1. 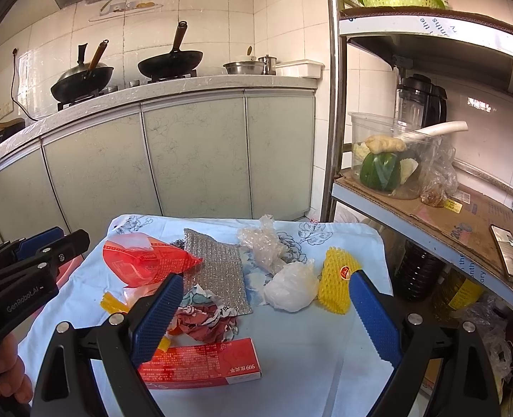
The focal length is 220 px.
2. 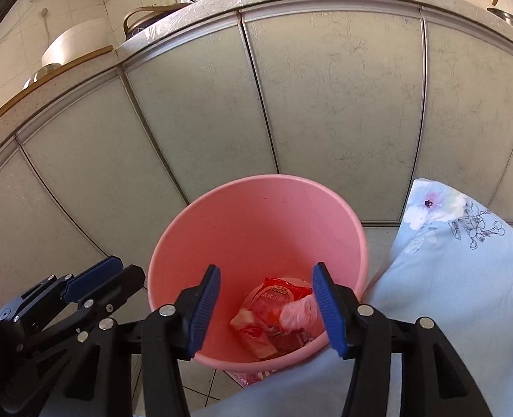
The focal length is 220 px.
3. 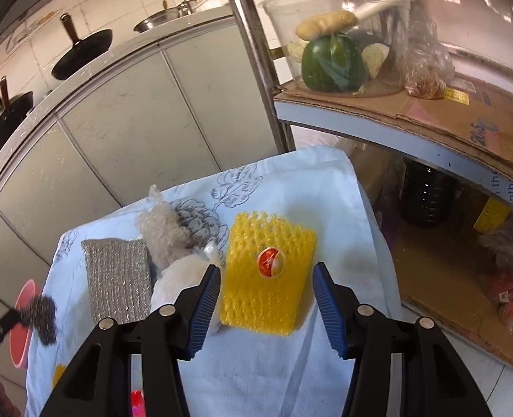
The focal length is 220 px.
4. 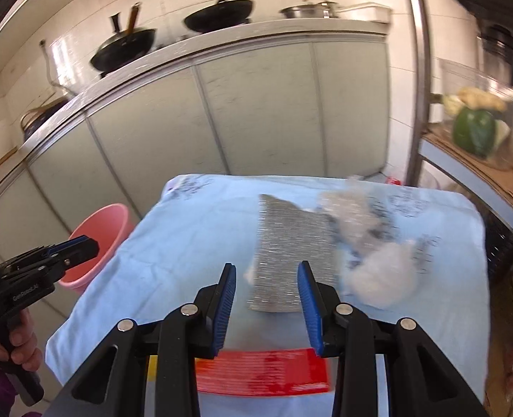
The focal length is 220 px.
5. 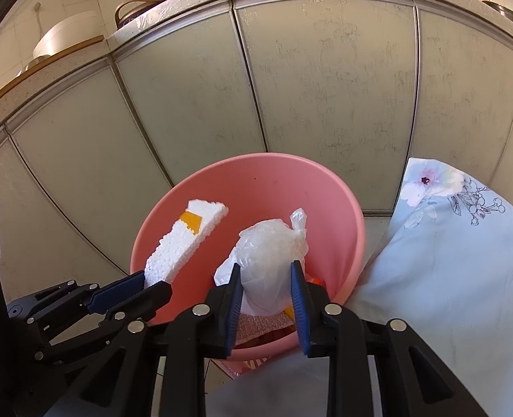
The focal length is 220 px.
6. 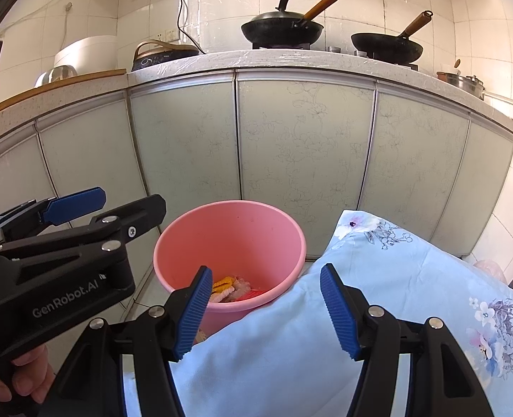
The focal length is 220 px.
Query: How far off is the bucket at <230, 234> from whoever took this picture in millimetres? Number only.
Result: 421
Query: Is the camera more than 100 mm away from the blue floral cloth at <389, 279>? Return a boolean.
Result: true
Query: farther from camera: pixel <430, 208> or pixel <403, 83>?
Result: pixel <430, 208>
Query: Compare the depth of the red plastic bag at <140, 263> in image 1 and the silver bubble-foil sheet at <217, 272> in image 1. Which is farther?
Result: silver bubble-foil sheet
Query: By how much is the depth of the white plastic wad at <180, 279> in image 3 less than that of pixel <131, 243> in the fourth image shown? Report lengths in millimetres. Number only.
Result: 190
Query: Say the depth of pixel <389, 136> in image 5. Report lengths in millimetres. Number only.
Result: 461
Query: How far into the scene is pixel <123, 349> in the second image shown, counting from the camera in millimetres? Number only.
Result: 61
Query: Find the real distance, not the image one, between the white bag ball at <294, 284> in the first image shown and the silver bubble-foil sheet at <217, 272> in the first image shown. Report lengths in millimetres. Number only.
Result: 106
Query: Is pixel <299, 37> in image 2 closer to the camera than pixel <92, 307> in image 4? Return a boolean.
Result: false
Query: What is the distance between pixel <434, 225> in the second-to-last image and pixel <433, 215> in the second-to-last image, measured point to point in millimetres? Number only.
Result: 10
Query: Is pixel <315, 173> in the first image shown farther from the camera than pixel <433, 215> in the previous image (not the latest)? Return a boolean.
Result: true
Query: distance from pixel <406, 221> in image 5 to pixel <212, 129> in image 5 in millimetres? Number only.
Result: 531
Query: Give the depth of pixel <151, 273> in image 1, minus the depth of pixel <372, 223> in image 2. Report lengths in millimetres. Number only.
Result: -483
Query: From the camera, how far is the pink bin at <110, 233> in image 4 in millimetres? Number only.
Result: 455
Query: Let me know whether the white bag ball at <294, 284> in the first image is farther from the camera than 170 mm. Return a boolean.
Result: true
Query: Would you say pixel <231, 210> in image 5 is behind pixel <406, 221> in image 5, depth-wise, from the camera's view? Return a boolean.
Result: true
